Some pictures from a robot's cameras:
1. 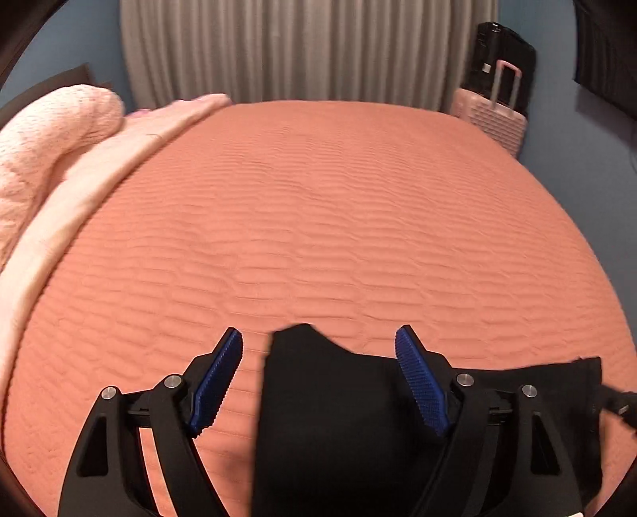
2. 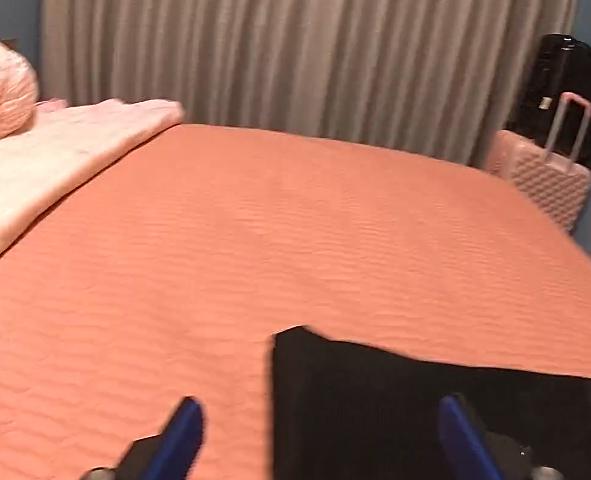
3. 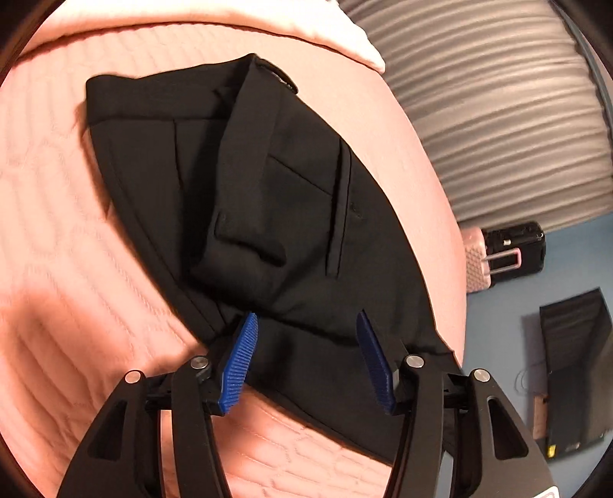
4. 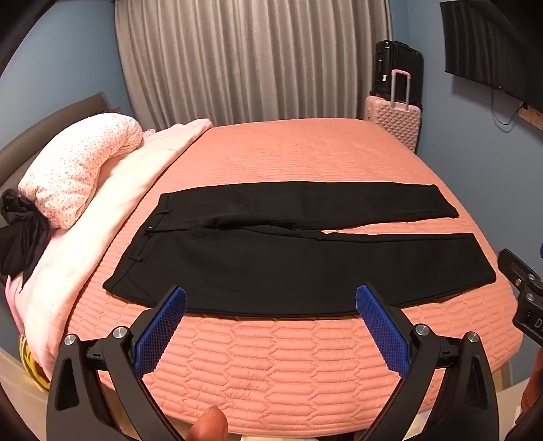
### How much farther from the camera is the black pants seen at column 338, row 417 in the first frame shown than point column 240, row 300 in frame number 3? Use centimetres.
3.8cm

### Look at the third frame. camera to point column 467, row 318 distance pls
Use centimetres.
144.6cm

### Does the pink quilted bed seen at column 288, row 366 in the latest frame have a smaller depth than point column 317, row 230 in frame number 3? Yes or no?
no

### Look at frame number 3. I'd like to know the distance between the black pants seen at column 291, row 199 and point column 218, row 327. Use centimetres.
8.7cm

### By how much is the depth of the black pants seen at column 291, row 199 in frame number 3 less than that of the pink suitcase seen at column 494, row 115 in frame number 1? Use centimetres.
74.2cm

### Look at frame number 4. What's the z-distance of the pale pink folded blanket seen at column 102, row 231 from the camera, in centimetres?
49.3cm

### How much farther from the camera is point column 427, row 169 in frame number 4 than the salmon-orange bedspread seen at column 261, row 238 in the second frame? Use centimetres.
10.0cm

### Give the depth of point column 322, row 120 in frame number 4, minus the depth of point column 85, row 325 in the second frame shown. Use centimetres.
84.3cm

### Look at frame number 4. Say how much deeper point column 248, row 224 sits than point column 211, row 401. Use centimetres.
26.4cm

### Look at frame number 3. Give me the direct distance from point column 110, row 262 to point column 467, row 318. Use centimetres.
193.4cm

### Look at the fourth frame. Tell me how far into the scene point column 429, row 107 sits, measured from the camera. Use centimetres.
110.0cm

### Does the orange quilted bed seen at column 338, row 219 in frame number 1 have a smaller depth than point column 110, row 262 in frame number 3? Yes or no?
no

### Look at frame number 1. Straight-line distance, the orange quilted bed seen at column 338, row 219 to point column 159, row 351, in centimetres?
25.4cm

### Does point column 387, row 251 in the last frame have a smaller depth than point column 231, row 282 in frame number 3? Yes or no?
no

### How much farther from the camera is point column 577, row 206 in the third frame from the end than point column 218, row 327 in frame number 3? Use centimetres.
122.0cm

